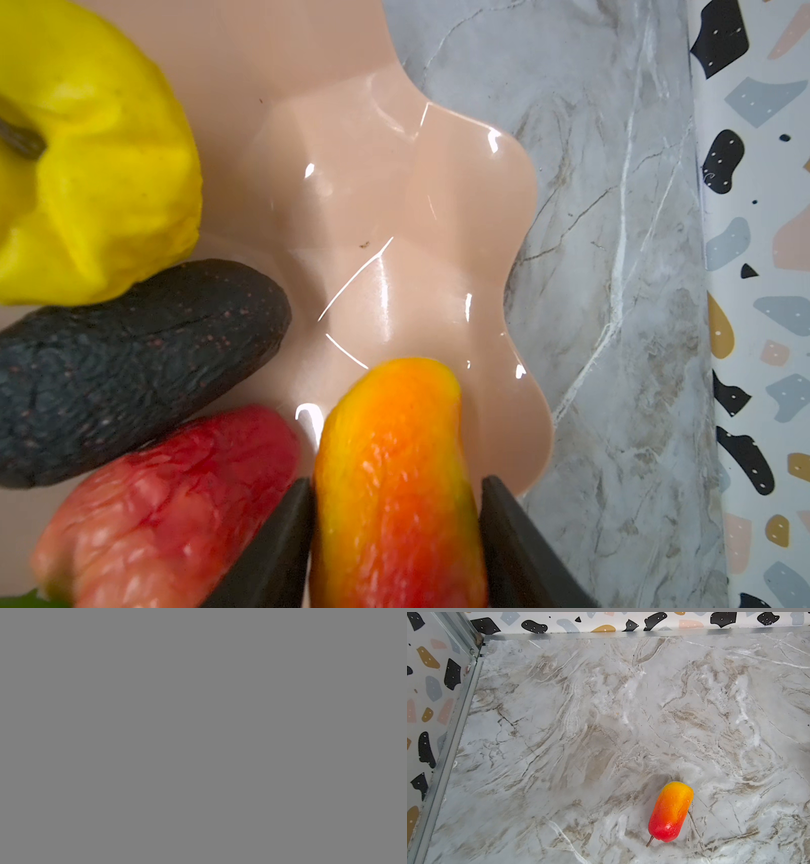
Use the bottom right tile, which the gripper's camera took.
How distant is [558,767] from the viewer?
14.06 inches

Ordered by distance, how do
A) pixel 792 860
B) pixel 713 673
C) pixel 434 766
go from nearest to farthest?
pixel 792 860
pixel 713 673
pixel 434 766

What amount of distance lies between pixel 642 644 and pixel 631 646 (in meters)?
0.022

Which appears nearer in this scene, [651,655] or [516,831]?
[516,831]

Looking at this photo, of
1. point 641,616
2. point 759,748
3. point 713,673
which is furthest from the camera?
point 641,616

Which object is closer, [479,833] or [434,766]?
[479,833]

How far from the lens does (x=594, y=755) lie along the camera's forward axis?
1.175 ft

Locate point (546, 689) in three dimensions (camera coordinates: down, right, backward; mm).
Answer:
(-77, -104, -435)

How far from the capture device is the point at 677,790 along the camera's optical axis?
27.5cm

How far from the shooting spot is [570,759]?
361 mm

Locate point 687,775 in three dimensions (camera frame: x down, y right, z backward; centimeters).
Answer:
(5.3, 12.0, -32.0)

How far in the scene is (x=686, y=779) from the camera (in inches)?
12.49

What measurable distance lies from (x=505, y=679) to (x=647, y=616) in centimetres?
29.8

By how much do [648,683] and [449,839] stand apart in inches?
14.30

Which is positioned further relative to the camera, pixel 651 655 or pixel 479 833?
pixel 651 655

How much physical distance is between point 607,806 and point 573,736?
12.3 centimetres

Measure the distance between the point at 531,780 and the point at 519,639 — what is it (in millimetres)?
312

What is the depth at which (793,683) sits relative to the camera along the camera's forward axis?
1.221ft

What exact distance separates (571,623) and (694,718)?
322mm

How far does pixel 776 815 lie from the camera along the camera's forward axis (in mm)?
272

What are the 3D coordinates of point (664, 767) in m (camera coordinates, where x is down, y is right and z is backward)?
(0.044, 0.086, -0.331)

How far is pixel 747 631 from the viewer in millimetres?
466

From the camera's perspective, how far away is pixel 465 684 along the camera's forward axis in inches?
20.37
